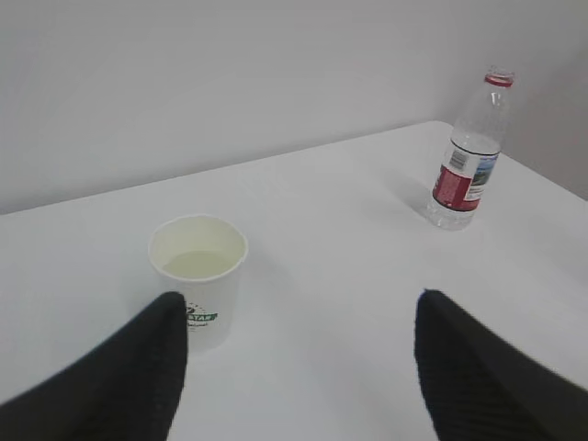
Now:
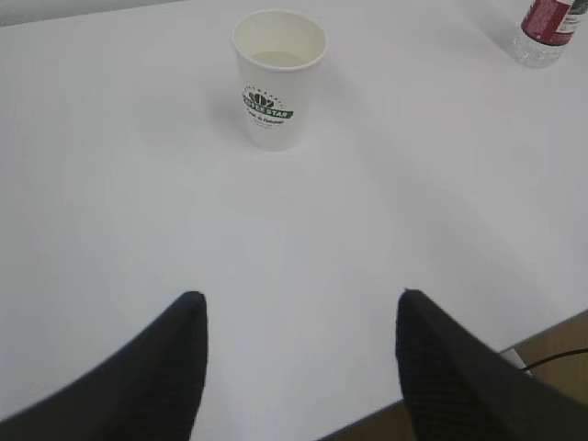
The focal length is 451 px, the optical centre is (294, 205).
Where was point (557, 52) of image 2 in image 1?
[468, 217]
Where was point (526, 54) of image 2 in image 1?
[441, 219]
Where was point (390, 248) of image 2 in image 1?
out of view
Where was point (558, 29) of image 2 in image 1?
[465, 198]
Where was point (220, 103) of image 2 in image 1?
[143, 298]
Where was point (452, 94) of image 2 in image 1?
[379, 264]
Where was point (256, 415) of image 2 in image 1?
out of view
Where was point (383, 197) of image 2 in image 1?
[322, 396]
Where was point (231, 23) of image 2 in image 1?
[158, 207]
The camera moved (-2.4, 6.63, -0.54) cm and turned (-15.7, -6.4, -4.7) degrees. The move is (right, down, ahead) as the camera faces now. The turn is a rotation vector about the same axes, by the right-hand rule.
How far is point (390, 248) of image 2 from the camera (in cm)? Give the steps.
Match in image 1: out of view, so can't triangulate
Depth ≈ 41.0 cm
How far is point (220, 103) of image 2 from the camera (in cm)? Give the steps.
Match in image 1: (143, 298)
Lens distortion: small
Without the rotation = (143, 298) rotated by (15.7, 6.4, 4.7) degrees = (197, 162)
Disparity in y = 162 − 103 = 59 px
Pixels from centre = 162 − 205 = -43 px
Depth = (focal length × move down − pixels from centre × move ahead) / disparity = (451 × 6.63 − (-43) × (-0.54)) / 59 = (2990.13 − 23.22) / 59 = 2966.91 / 59 = 50.3 cm
